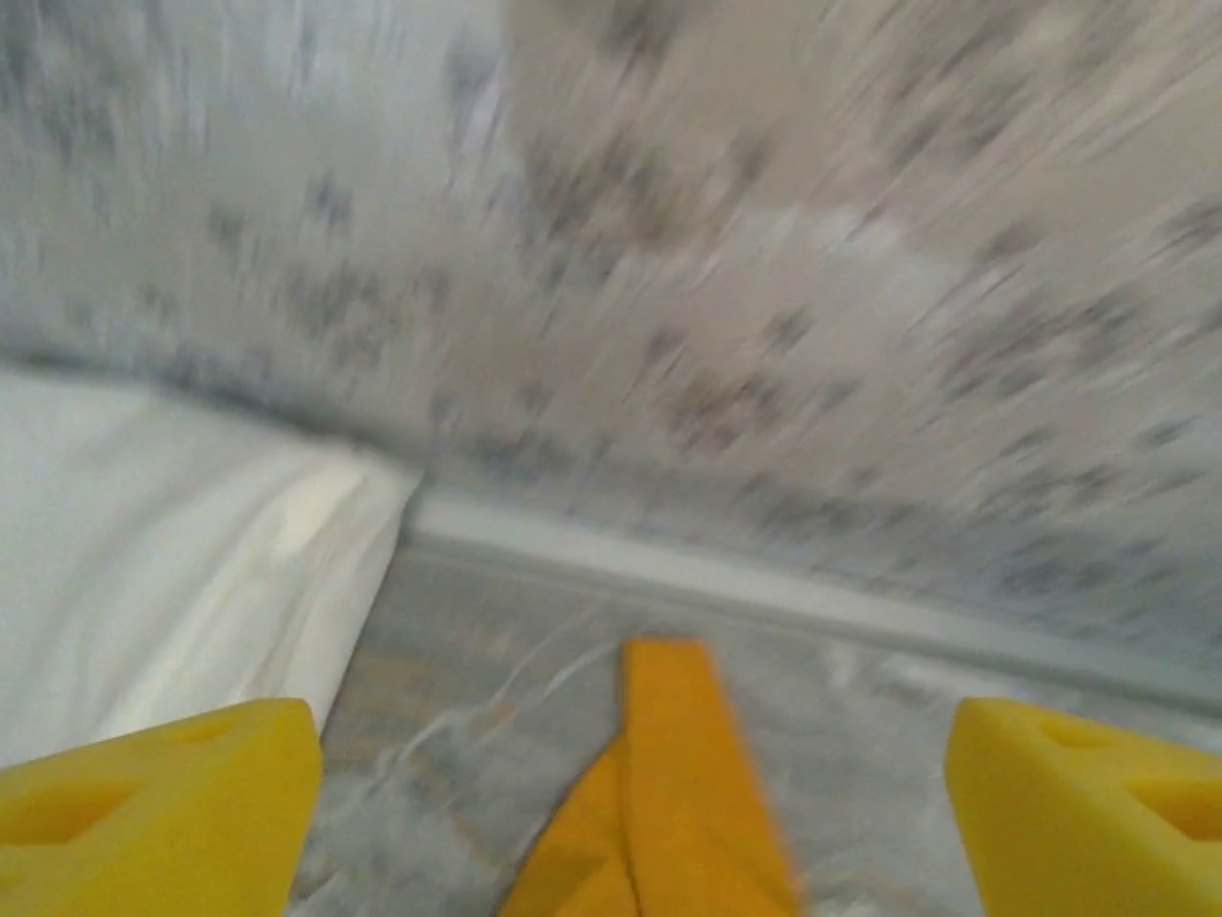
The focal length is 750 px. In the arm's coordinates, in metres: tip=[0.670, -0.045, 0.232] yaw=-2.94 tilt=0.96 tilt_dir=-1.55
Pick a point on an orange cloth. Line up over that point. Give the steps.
Orange cloth: pixel (663, 830)
Where the gripper would land: (490, 817)
Error right in the picture ≈ 0.062 m
Error up in the picture ≈ -0.002 m
Picture right, in the arm's axes = (cos(yaw), sin(yaw)) = (cos(-2.94), sin(-2.94)) = (-0.980, -0.200)
Picture up, in the arm's axes = (-sin(yaw), cos(yaw)) = (0.200, -0.980)
Move = error right × picture right + error up × picture up = 0.062 × (-0.980, -0.200) + (-0.002) × (0.200, -0.980) = (-0.061, -0.010) m
Target = tip + move = (0.670, -0.045) + (-0.061, -0.010) = (0.609, -0.055) m
Length of the move = √((-0.061)² + (-0.010)²) = 0.062 m
Already lined up (within 0.02 m)? 0.062 ≥ 0.02, so no
